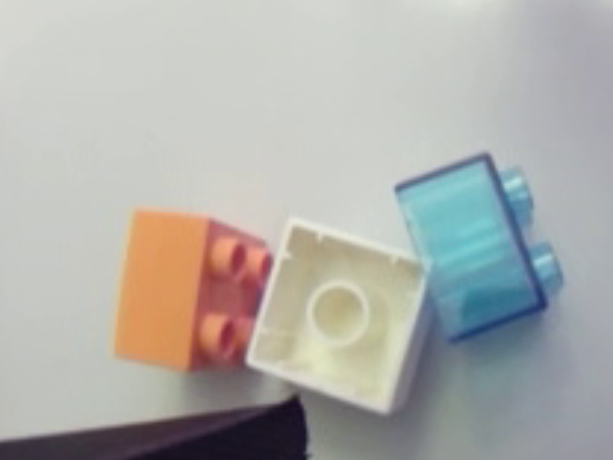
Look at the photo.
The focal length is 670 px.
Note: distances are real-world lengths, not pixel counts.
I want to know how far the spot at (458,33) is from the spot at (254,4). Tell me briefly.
Roughly 5.8 centimetres.
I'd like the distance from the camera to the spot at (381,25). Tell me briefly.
16.4 centimetres, roughly.
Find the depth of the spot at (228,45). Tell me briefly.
I'd estimate 17.8 centimetres.
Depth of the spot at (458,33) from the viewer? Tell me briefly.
Roughly 15.7 centimetres from the viewpoint.
